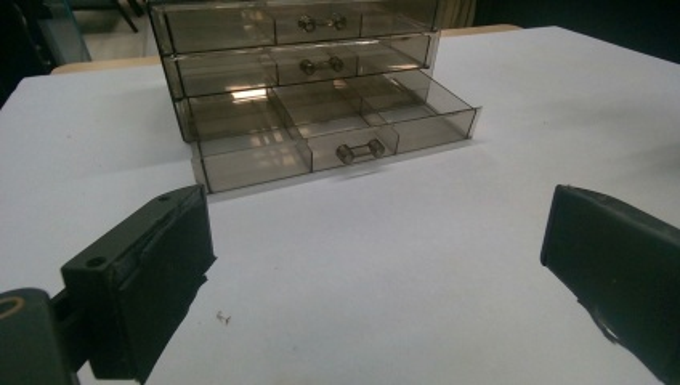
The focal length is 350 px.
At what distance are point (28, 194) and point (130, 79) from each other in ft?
0.682

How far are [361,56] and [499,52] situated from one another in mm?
325

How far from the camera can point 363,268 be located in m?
0.195

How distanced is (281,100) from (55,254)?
0.188 metres

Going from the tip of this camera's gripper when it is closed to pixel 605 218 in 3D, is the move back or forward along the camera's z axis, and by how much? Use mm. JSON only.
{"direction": "back", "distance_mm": 40}

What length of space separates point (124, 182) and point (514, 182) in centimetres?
28.7

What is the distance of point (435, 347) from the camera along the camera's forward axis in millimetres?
160

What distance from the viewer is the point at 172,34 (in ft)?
0.775

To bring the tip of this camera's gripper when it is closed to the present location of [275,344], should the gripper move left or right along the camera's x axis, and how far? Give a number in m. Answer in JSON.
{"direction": "left", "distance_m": 0.040}

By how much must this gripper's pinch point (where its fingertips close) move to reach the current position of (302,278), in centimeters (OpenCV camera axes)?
(-3.0, 4.4, 7.6)

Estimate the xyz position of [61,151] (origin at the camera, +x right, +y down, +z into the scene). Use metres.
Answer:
(-0.222, -0.033, 0.275)

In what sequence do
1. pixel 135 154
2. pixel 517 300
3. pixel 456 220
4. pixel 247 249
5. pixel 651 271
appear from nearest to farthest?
pixel 651 271 < pixel 517 300 < pixel 247 249 < pixel 456 220 < pixel 135 154

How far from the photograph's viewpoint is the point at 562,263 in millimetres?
84

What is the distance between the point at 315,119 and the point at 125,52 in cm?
273.5

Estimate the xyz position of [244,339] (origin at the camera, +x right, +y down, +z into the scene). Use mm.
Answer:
(-44, 68, 160)

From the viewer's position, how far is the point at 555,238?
86 millimetres

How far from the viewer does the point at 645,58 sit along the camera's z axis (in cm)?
52.4

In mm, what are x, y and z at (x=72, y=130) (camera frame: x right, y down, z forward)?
(-233, -54, 300)

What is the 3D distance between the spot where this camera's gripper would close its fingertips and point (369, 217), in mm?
117

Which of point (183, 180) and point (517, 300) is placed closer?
point (517, 300)

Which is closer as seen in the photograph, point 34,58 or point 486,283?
point 486,283

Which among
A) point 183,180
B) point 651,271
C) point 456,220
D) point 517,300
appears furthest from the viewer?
point 183,180

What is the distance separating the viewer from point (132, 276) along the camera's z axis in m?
0.063

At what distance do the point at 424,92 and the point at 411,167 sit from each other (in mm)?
113

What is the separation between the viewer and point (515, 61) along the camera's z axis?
490 mm

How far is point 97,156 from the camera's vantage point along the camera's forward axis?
272 mm

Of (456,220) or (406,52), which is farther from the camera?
(406,52)
